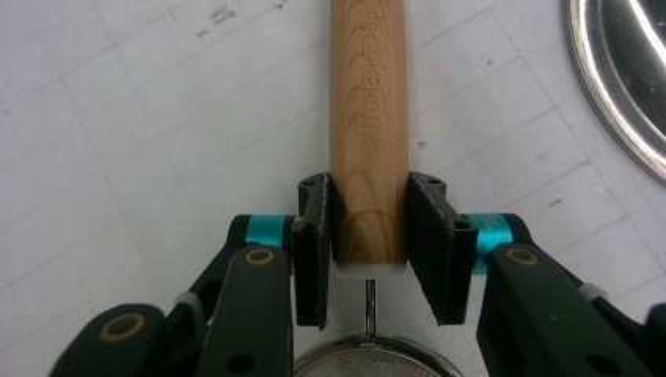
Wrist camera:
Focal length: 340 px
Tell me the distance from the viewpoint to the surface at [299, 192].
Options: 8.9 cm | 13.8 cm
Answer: 8.9 cm
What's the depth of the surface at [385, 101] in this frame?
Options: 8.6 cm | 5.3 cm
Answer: 8.6 cm
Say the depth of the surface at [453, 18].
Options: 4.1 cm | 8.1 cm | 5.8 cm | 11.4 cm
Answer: 11.4 cm
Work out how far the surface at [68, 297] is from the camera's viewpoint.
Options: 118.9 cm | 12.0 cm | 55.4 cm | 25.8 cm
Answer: 12.0 cm
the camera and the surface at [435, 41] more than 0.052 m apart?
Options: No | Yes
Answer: Yes
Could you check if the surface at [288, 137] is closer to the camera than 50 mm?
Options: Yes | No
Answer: No
